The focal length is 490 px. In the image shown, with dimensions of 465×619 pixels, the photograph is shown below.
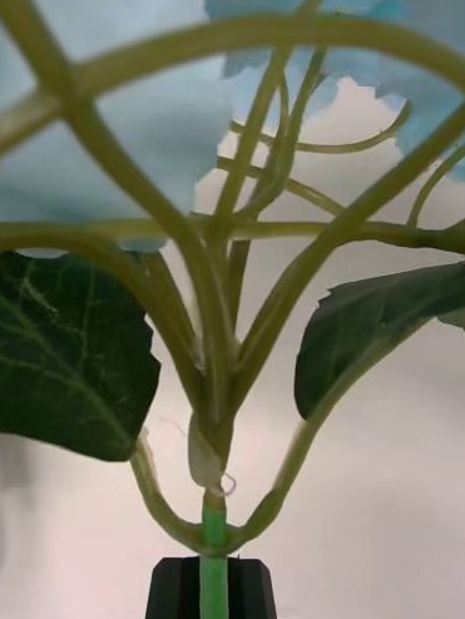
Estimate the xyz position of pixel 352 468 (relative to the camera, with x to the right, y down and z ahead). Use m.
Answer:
(0.061, 0.081, 0.250)

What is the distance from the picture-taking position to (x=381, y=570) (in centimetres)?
26.6

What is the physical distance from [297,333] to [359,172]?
0.076 metres

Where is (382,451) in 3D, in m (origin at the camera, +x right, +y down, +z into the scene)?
(0.075, 0.071, 0.246)

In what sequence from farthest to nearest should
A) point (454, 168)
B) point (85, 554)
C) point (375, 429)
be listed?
point (85, 554)
point (375, 429)
point (454, 168)

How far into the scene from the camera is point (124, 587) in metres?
0.294

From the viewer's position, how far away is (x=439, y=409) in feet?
0.773

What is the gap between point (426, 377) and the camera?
232 millimetres

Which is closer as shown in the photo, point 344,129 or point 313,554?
point 344,129

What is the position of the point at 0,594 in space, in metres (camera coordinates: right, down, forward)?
(-0.154, 0.189, 0.311)

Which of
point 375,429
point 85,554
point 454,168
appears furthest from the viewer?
point 85,554

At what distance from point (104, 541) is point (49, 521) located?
0.036 meters

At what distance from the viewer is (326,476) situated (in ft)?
0.832

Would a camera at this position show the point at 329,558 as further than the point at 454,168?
Yes

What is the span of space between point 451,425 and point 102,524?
20.1 centimetres

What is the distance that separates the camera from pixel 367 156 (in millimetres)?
208

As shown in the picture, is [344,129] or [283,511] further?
[283,511]

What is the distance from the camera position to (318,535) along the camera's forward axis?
265 mm

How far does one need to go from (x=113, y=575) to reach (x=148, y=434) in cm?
10.6

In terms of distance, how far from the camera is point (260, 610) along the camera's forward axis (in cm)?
8.9

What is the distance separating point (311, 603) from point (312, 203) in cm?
22.6

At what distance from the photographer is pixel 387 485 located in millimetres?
250

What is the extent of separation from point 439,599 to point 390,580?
29 mm
